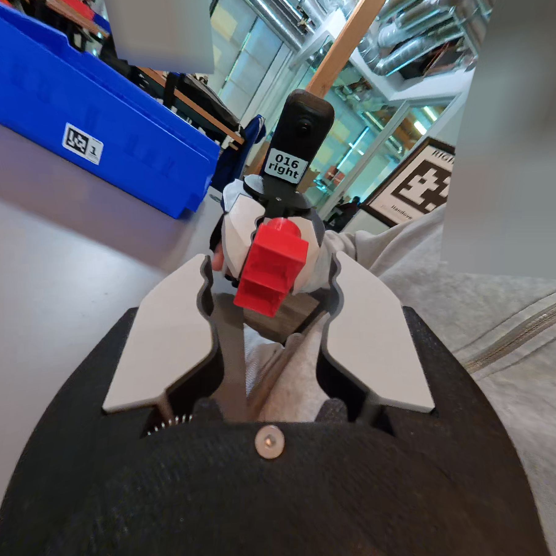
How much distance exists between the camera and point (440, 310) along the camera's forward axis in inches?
8.59

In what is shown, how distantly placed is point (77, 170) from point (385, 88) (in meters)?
4.746

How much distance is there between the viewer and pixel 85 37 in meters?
2.242

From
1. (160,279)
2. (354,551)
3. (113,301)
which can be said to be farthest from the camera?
(160,279)

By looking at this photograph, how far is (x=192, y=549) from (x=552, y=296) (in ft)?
0.794

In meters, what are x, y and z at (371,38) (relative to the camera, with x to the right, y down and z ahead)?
(1.193, -3.087, 3.134)

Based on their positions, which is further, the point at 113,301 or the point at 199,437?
the point at 113,301

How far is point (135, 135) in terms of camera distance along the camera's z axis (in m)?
0.294

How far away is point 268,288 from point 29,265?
0.174 m

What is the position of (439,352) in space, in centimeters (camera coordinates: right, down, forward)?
(4.8, 2.2, 7.4)

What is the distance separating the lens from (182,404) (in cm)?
6.6

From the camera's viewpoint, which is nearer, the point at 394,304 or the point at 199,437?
the point at 199,437

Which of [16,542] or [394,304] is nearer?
[16,542]

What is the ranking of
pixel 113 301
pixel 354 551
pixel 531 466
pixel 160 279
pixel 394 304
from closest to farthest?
1. pixel 354 551
2. pixel 394 304
3. pixel 531 466
4. pixel 113 301
5. pixel 160 279

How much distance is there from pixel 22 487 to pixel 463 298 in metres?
0.263

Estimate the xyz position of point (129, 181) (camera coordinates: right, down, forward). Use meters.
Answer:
(-0.201, -0.131, 0.328)

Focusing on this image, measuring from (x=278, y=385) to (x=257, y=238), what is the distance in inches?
7.00

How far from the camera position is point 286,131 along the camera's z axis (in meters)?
0.223

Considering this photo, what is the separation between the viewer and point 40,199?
0.229 meters

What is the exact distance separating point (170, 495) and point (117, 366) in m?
0.039

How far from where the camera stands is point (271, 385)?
0.911 ft

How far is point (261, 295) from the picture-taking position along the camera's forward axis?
17.3 cm

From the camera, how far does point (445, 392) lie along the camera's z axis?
0.064m
